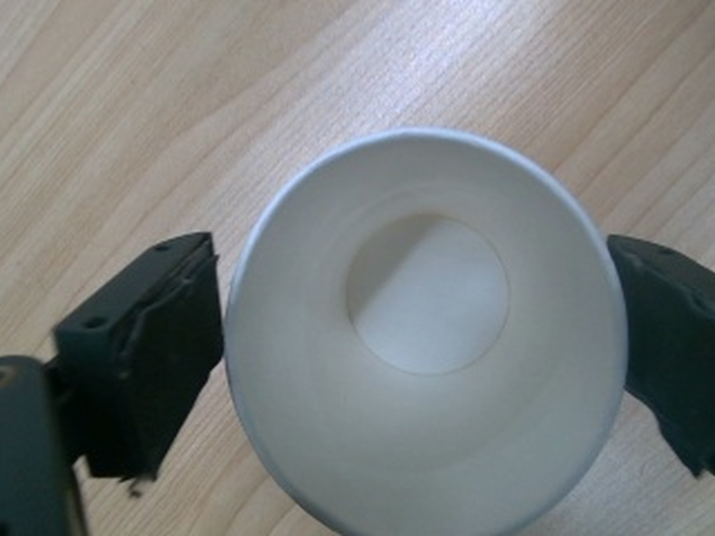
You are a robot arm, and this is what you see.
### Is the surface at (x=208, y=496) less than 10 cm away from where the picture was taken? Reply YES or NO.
NO

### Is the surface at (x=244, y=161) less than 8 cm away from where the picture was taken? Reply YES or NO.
NO

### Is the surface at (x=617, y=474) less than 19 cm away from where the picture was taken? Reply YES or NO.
YES

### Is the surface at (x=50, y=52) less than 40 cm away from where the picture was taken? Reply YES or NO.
YES

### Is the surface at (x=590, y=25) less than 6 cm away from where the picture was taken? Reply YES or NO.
NO

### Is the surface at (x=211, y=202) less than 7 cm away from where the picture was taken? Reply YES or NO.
NO

